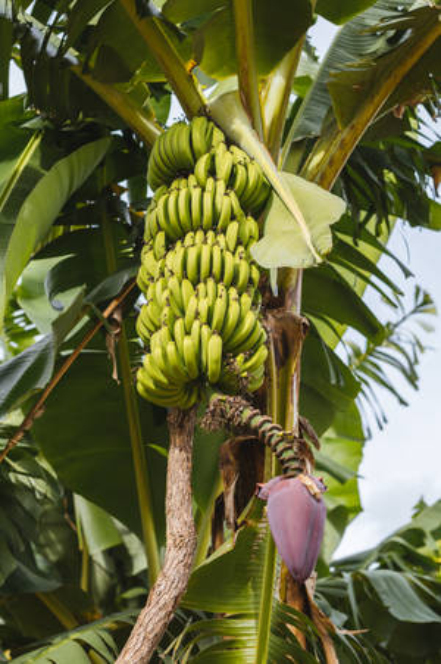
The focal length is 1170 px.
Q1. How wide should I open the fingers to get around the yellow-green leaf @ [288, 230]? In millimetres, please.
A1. It measures about 240 millimetres.

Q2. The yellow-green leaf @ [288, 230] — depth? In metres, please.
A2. Roughly 2.995 metres from the viewpoint.

